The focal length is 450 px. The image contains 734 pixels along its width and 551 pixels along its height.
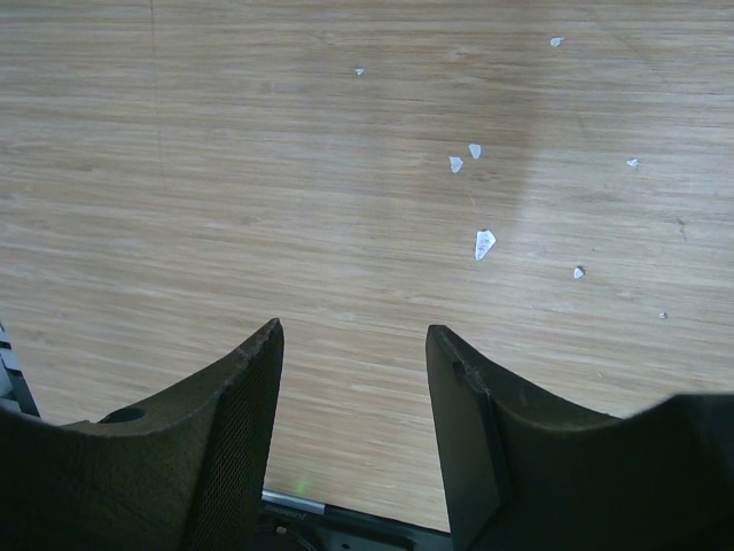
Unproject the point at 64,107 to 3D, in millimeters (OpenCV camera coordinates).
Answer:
(-167, -94, 245)

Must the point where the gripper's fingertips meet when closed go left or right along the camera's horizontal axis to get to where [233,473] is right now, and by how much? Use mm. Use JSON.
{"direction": "left", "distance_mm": 23}

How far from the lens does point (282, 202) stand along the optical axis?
9.36 inches

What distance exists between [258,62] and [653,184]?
7.24 inches

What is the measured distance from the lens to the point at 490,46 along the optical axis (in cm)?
18.3

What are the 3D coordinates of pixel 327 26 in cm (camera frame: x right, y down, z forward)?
(-1.8, -10.9, 19.5)

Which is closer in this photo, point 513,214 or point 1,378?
point 513,214

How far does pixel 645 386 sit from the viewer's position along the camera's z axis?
0.23 meters

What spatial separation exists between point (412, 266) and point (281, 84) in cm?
10.9

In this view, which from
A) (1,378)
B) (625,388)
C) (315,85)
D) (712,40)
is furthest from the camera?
(1,378)

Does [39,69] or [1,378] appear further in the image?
[1,378]

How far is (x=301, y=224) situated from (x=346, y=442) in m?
0.15

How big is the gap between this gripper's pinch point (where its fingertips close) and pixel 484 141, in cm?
10.9

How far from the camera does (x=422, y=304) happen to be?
0.800 feet

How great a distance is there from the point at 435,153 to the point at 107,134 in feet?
0.59

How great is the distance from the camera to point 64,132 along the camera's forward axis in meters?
0.25

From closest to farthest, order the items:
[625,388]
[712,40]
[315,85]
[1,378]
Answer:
[712,40] → [315,85] → [625,388] → [1,378]

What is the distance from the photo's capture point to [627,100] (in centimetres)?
18.0

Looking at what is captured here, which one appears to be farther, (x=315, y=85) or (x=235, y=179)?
(x=235, y=179)

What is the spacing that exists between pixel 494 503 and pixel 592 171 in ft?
0.54

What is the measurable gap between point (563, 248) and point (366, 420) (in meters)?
0.16

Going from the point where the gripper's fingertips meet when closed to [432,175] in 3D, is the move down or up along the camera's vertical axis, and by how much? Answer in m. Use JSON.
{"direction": "up", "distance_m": 0.067}

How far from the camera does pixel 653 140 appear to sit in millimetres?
183

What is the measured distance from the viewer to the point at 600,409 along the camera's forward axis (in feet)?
0.80

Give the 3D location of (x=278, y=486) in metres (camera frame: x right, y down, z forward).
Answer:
(-0.069, 0.160, 0.344)

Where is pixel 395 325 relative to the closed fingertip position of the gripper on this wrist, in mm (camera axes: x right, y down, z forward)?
(18, 8, 104)

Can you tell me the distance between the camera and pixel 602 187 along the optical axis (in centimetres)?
19.6
